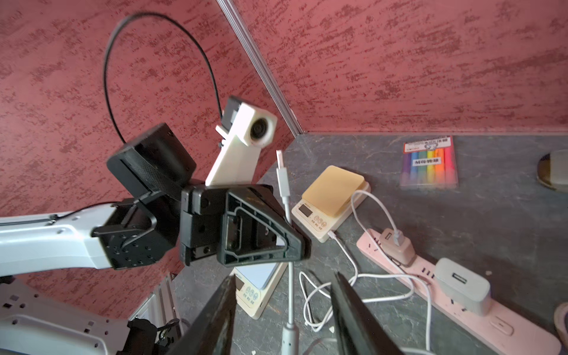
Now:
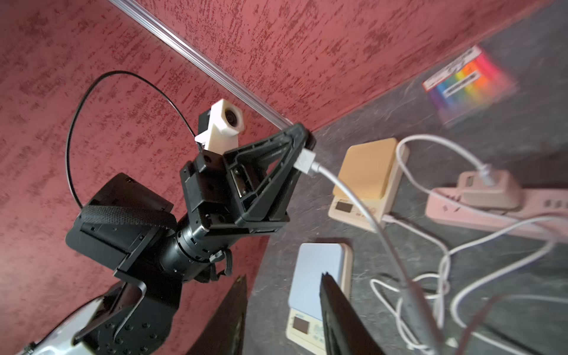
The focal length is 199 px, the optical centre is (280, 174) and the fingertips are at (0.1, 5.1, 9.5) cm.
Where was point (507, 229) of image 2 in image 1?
[396, 275]
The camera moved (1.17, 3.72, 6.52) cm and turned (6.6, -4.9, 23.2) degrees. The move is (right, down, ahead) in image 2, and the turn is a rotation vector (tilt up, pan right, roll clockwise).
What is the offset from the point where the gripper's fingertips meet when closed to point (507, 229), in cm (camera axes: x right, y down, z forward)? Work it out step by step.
In image 1: (396, 275)
Lens distortion: small, but non-square pixels can throw off triangulation
Depth ~ 21.2 cm
Right of the camera ~ 24.3 cm
Down from the camera ~ 5.5 cm
From the fingertips = (right, down, depth) - fingertips = (24.3, 5.5, 21.2) - (0.1, 5.1, 9.5) = (24.2, 0.4, 11.7) cm
Between the fingers? no
